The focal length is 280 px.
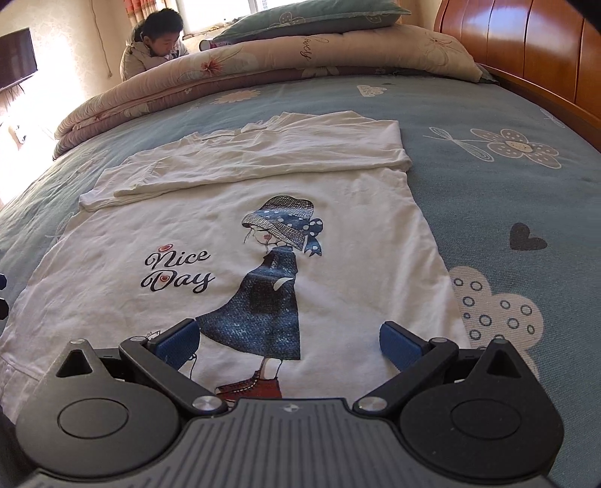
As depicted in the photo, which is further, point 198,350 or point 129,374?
point 198,350

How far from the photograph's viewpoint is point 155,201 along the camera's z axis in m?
0.316

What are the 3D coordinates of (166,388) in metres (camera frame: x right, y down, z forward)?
(-0.033, 0.034, 0.063)

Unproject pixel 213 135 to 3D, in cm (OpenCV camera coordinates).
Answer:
(-13.9, -22.2, 46.0)

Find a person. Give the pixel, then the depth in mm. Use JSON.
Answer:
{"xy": [157, 41], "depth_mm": 934}

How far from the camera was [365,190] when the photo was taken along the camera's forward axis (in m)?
0.247

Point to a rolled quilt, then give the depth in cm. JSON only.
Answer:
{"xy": [225, 75], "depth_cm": 79.9}

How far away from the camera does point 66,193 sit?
0.461 metres

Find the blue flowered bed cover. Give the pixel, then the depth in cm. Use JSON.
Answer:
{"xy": [506, 187], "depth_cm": 22.4}

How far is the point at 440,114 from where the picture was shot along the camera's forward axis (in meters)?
0.397

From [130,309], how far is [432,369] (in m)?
0.209

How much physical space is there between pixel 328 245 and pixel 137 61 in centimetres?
146.7

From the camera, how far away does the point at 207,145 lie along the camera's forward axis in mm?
425

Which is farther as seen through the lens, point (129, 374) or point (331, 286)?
point (331, 286)

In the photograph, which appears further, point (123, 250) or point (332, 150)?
point (332, 150)

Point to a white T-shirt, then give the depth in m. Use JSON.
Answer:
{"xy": [338, 233], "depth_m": 0.215}

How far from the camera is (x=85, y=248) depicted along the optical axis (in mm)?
275

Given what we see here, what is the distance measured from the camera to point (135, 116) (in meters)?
0.917

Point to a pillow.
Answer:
(308, 16)

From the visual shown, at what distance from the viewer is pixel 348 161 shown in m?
0.282

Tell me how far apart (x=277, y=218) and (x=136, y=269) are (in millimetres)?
135

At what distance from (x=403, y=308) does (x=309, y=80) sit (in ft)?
2.788
